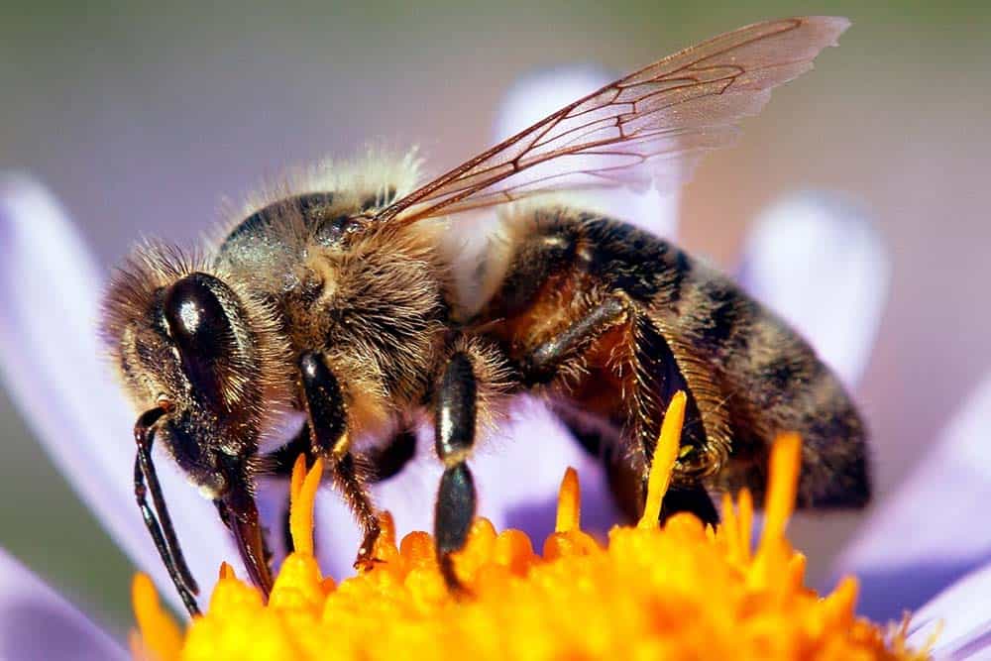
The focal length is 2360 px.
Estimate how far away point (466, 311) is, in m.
0.041
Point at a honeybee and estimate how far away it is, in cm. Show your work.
Location: (490, 326)
Opposite edges: (127, 391), (727, 278)
Size in the image = √((727 − 127)² + (391 − 278)²) = 611 px
True size ≈ 1.0 cm
Depth = focal length × true size ÷ size in the image = 2360 × 1.0 ÷ 611 = 3.9 cm
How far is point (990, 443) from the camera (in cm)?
4.8
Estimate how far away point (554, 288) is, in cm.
4.2
